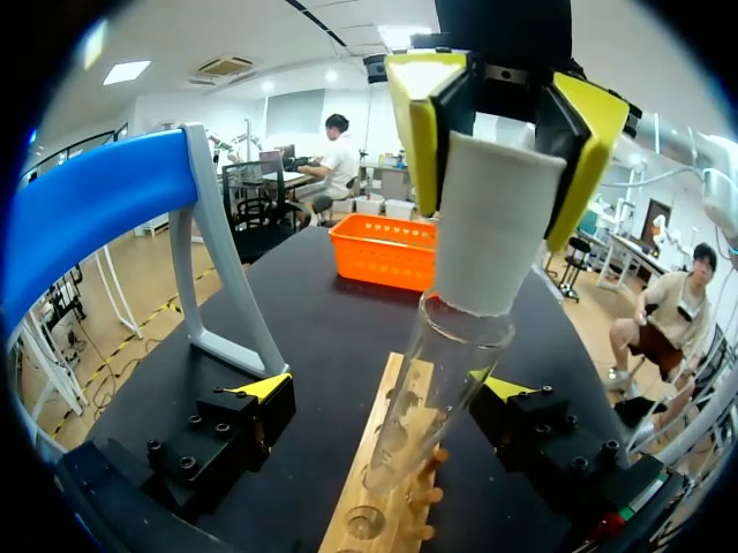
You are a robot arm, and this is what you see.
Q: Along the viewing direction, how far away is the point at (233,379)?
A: 23.7 centimetres
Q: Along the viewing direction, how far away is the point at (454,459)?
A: 18.9 centimetres
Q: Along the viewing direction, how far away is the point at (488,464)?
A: 18.0 centimetres
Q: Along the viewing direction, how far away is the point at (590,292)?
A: 229.7 centimetres
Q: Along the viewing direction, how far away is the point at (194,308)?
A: 24.2 centimetres
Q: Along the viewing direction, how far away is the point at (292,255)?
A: 52.2 centimetres
